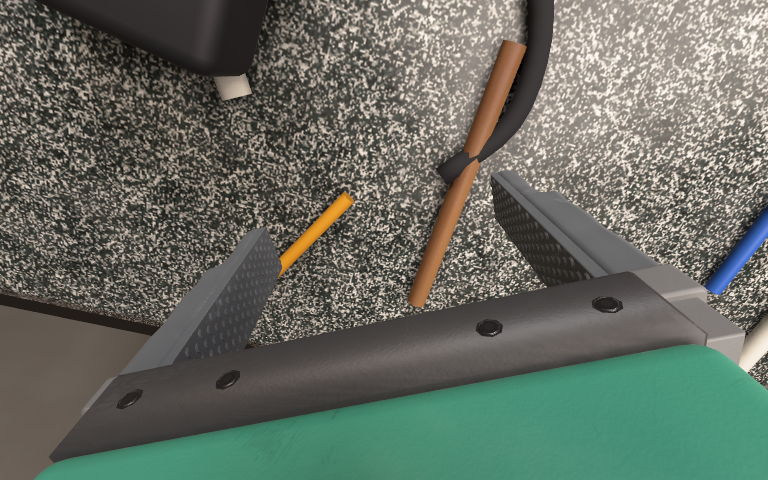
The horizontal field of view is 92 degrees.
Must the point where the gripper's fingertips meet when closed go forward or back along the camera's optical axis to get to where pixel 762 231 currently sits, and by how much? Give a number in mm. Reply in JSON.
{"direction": "forward", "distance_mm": 184}

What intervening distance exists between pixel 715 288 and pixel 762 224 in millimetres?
76

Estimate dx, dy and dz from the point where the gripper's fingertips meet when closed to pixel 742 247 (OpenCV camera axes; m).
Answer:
(0.367, 0.016, 0.195)

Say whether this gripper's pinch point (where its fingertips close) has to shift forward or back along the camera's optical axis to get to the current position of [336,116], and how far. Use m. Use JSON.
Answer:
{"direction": "forward", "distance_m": 0.149}

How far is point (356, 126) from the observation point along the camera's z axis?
0.339m

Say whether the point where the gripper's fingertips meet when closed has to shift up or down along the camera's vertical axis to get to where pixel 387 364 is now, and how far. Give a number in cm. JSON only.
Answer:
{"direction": "down", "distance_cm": 3.0}

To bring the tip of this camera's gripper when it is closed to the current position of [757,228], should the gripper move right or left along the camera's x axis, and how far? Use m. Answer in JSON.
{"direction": "right", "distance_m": 0.374}

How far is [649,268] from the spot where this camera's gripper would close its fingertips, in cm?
11.9

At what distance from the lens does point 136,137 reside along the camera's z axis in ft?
1.123

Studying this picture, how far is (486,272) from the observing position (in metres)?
0.405

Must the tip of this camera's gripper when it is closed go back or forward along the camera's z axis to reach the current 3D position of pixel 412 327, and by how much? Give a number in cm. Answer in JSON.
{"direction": "back", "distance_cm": 11.3}

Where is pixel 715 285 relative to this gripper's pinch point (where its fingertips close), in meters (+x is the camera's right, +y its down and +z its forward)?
(0.355, 0.057, 0.213)

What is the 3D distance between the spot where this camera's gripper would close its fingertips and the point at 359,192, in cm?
18.5

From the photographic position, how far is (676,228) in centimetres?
38.3

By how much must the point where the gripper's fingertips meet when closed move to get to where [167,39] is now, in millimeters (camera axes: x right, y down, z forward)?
(-133, -116, 47)

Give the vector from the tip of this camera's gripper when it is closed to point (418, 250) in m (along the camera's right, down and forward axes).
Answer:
(0.038, 0.019, 0.208)

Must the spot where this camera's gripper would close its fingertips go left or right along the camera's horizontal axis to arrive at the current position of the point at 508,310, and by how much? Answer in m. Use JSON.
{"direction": "right", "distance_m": 0.025}

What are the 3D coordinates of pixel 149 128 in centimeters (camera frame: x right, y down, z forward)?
(-21.3, -10.1, 33.9)
